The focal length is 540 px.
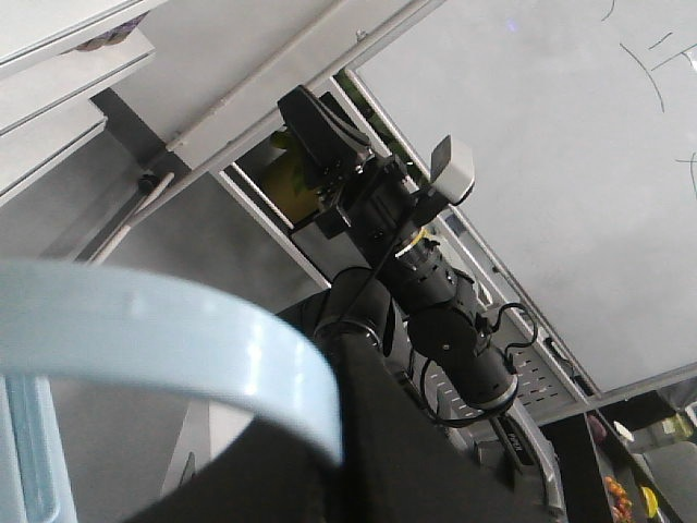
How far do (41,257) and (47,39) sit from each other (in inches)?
32.99

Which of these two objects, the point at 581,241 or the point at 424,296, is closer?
the point at 424,296

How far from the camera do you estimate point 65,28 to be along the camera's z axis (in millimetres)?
623

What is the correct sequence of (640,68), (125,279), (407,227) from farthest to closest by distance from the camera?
(640,68)
(407,227)
(125,279)

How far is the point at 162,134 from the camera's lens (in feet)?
5.369

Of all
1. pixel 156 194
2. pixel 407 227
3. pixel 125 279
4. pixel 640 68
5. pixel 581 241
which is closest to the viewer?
pixel 125 279

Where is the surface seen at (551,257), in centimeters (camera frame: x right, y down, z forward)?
(52.7, 3.9, 129.1)

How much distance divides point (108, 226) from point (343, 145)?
4.073 feet

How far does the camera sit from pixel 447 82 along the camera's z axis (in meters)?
1.120

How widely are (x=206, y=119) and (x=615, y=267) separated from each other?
1.160m

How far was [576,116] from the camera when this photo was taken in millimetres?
1105

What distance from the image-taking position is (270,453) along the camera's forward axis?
2.85 inches

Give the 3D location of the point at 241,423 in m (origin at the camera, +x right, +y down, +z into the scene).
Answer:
(-0.082, 0.165, 0.490)

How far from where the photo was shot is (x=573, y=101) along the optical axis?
1092 mm

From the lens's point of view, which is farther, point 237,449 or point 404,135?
point 404,135

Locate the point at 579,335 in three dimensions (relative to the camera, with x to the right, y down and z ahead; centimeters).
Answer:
(64.1, 24.2, 139.4)

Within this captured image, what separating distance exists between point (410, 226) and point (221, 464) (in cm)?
36.9

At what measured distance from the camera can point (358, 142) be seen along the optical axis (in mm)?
432

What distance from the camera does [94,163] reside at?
1533 mm

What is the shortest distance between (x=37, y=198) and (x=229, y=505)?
1.472m

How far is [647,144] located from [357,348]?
1.209m

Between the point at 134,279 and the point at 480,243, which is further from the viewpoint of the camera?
the point at 480,243

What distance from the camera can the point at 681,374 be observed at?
1375 mm
